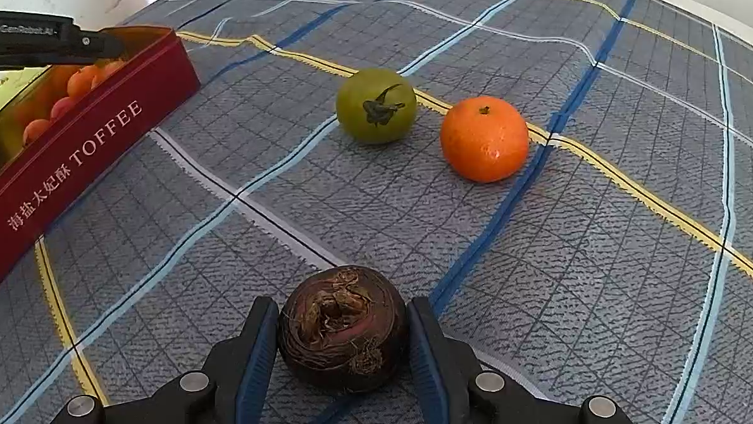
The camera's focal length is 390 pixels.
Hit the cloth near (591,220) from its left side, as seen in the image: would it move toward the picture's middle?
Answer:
no
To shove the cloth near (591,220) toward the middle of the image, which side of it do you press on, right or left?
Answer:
right
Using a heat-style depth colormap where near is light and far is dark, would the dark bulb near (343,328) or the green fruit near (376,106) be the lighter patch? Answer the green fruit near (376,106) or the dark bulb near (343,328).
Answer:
the dark bulb
